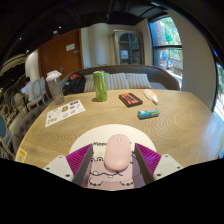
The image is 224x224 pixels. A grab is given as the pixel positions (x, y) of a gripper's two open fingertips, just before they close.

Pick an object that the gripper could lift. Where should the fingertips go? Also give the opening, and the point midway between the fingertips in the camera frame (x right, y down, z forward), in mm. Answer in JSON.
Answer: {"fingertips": [[101, 151], [135, 152]], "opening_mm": 83, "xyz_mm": [15, 98, 195]}

